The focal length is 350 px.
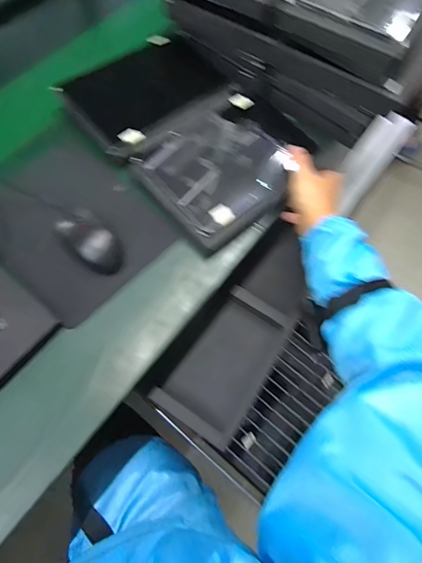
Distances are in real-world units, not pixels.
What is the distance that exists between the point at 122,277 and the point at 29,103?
427mm

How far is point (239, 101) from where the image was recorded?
0.57 m

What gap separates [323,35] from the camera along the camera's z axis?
523 mm

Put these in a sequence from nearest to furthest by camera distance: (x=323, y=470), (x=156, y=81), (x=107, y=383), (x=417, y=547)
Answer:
(x=417, y=547)
(x=323, y=470)
(x=107, y=383)
(x=156, y=81)

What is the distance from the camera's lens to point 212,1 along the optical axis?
1.797 ft

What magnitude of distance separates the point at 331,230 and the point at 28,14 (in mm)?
782

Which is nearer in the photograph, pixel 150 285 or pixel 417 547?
pixel 417 547

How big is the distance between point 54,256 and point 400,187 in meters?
1.50

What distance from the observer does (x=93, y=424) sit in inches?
16.72

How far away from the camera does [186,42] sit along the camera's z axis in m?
0.62

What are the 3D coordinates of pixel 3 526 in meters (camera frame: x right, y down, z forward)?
(-0.219, 0.257, 0.373)

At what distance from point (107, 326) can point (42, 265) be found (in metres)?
0.12

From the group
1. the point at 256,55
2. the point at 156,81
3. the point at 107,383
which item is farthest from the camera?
the point at 156,81

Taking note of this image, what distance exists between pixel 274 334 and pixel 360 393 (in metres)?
0.23

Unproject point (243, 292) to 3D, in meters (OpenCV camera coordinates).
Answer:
(0.055, 0.018, 0.591)

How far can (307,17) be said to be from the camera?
512mm

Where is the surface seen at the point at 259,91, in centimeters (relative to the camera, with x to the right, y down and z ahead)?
(8.5, -33.5, 61.3)

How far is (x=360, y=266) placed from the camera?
418 mm

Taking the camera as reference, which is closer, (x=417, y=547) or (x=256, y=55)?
(x=417, y=547)

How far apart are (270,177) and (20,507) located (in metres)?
0.52

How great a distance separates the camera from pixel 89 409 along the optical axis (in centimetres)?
43.0

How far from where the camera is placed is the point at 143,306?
486mm

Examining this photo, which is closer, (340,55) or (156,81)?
(340,55)
